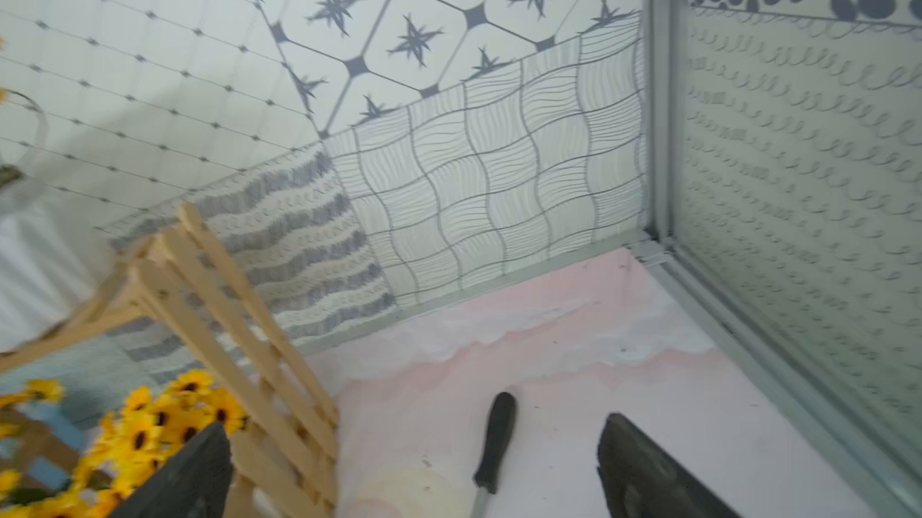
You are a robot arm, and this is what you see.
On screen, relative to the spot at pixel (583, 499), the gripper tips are higher.
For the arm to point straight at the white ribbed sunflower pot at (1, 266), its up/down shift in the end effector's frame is 4.2cm down.
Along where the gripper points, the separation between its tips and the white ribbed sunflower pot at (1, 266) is 13.8cm.
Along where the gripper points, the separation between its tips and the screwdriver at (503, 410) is 20.2cm.
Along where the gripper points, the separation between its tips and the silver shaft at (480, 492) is 14.2cm.
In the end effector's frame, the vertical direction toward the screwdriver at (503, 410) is down.
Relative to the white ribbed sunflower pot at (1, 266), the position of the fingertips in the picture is lower.
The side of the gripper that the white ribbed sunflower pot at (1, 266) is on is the left.
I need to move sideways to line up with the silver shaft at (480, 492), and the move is 6.2cm right.
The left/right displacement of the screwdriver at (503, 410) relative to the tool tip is 9.2cm right.
